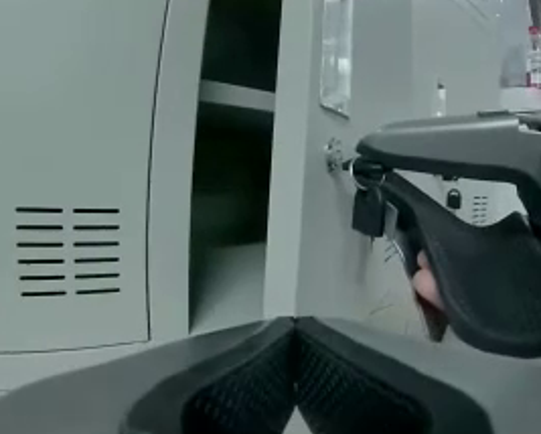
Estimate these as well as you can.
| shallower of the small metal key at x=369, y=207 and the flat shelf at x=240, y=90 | the small metal key |
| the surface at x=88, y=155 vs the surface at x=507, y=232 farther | the surface at x=88, y=155 |
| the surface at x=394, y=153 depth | 133 millimeters |
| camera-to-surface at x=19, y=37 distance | 137 millimeters |
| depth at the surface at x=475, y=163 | 112 millimeters |
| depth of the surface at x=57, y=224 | 173 millimeters |
